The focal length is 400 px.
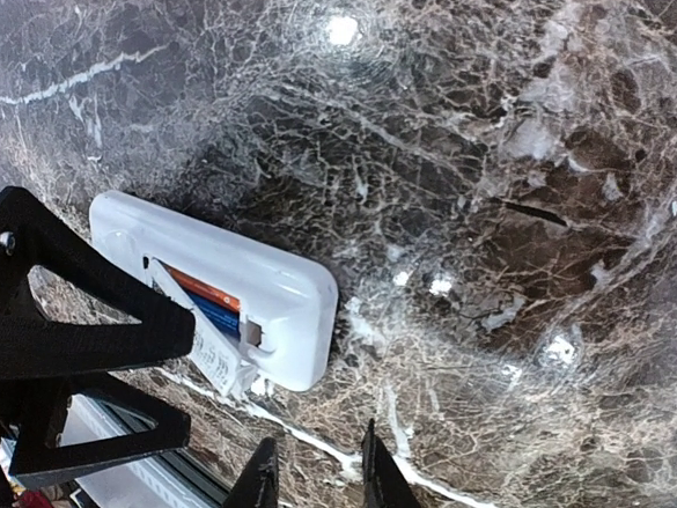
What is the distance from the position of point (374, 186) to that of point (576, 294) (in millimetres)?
66

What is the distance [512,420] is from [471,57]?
112mm

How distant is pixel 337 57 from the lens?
4.18 inches

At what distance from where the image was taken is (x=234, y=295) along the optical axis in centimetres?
12.7

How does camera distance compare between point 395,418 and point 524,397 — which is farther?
point 395,418

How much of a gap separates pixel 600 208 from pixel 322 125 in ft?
0.270

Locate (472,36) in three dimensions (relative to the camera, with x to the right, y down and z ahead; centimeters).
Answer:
(3.5, -5.6, 8.8)

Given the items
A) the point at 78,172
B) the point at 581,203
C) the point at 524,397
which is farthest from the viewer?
the point at 78,172

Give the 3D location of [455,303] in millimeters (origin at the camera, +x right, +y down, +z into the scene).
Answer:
(35, 15, 114)

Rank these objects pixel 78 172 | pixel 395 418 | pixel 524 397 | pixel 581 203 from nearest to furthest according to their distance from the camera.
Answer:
pixel 581 203 < pixel 524 397 < pixel 395 418 < pixel 78 172

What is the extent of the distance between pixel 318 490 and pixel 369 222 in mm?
144

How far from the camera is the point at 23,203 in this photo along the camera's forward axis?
0.098 metres

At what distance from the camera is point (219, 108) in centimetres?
13.1

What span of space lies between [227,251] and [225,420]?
0.115 meters

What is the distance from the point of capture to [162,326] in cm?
10.8

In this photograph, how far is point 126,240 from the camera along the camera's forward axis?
0.493 ft

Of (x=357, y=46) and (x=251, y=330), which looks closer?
(x=357, y=46)

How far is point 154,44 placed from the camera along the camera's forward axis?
136 millimetres

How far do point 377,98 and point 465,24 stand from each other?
3.2 cm

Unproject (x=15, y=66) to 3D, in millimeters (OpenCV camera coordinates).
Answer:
(-241, -142, 205)

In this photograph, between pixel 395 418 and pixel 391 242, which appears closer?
pixel 391 242

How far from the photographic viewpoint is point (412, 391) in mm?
131

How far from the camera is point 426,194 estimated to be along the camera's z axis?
10.8 cm
